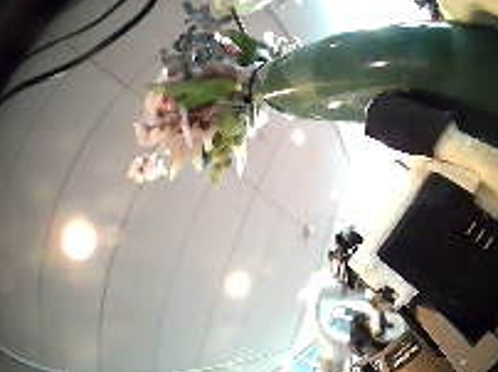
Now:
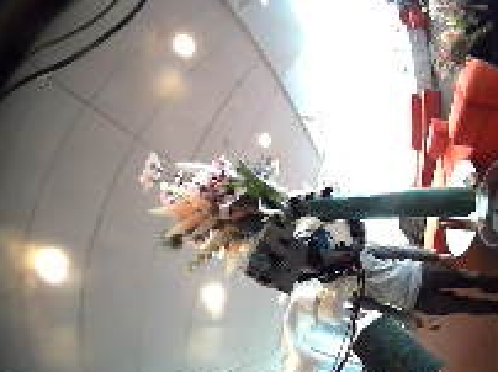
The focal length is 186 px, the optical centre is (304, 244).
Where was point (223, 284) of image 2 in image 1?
[248, 273]
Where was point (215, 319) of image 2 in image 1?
[238, 305]
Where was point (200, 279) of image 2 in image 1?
[227, 267]
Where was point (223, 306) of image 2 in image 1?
[246, 294]
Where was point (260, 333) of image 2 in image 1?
[278, 325]
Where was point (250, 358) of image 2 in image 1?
[266, 349]
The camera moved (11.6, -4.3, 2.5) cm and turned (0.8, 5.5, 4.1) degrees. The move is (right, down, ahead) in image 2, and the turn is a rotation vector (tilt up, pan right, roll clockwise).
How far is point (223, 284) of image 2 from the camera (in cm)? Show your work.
Same point in image 1: (248, 273)
Lens distortion: small
With the camera's turn undone = (248, 273) rotated by (-0.8, -5.5, -4.1) degrees = (230, 281)
Parallax in x = 230 − 223 = 7 px, too small to triangulate
Depth ≈ 213.0 cm
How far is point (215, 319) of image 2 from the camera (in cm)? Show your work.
Same point in image 1: (238, 305)
Lens distortion: too large to triangulate
Depth ≈ 203.5 cm
